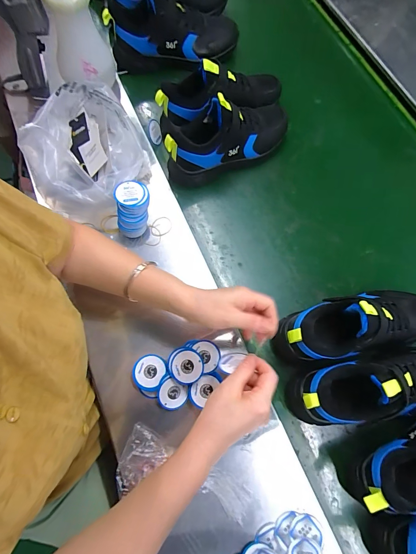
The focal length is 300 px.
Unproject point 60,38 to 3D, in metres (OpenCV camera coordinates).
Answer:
(-0.267, -0.431, 0.536)

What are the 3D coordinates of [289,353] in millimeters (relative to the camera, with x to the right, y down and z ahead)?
(139, 131, 506)

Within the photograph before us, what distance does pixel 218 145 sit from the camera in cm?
53.0

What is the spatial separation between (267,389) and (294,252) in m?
0.305

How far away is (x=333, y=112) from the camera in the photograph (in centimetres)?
68.3

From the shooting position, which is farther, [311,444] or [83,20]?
[83,20]

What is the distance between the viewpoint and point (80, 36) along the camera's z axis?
21.40 inches

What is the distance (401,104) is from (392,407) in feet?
2.188

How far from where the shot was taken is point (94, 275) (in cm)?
42.1

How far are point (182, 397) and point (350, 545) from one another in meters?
0.317

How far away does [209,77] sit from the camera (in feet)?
1.786

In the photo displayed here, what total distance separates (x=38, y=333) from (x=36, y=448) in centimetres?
10.9

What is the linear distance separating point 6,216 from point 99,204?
238 millimetres

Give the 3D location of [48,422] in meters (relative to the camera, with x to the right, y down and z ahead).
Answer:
(-0.161, 0.147, 0.299)

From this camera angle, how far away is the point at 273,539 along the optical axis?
40.3 centimetres

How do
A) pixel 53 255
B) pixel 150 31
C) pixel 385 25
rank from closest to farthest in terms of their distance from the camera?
pixel 53 255 < pixel 150 31 < pixel 385 25

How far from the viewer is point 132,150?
0.505m

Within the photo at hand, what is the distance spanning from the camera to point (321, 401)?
1.260 ft

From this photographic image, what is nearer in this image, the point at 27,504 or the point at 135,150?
the point at 27,504

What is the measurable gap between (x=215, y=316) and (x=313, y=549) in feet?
1.135

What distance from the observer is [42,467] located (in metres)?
0.280

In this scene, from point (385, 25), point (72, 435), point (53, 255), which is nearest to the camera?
point (72, 435)

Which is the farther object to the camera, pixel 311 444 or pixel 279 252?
pixel 279 252
